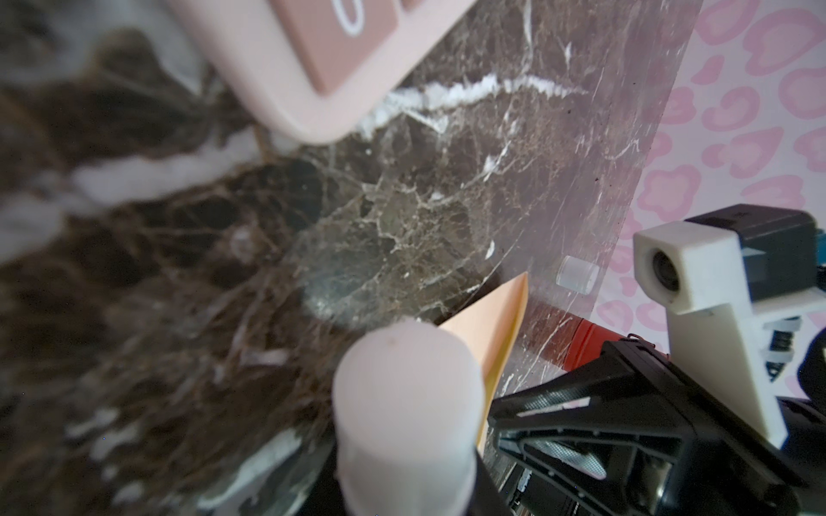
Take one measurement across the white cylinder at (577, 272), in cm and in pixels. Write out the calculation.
Real size ≈ 2.5 cm
Opposite edges: (572, 289), (582, 260)
Size in the image = √((582 − 572)² + (289 − 260)²) = 31 px
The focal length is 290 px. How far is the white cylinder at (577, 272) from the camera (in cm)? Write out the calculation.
Depth = focal length × real size ÷ size in the image = 290 × 2.5 ÷ 31 = 23.4 cm
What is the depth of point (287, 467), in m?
0.070
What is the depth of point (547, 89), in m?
0.126
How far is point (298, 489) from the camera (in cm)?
8.2
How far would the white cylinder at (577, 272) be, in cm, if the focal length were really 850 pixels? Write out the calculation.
Depth = focal length × real size ÷ size in the image = 850 × 2.5 ÷ 31 = 68.5 cm
